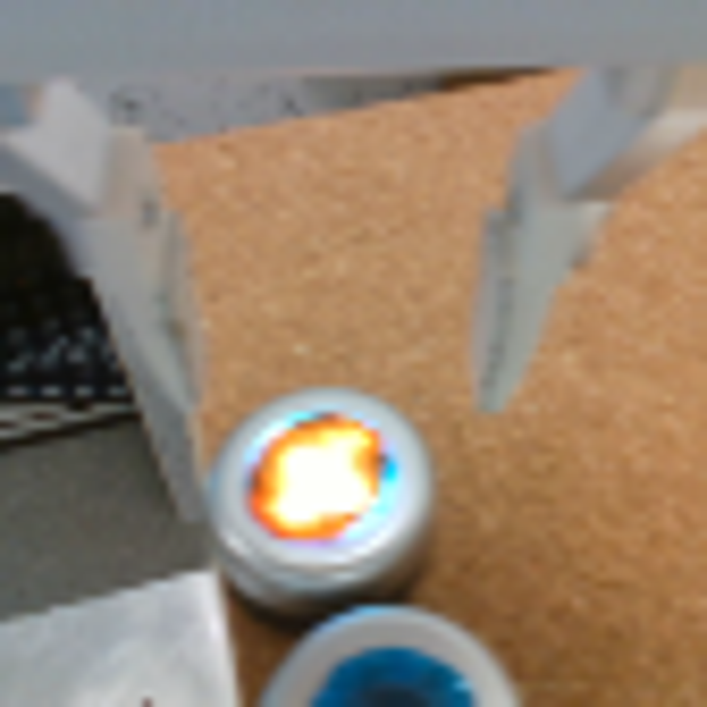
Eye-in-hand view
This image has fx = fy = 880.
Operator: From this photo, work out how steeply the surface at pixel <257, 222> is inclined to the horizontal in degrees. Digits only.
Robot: 0
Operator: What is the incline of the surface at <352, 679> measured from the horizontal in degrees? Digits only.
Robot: 10
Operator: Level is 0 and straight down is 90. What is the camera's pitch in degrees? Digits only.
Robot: 53
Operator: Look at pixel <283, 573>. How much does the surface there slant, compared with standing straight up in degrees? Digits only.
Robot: 47
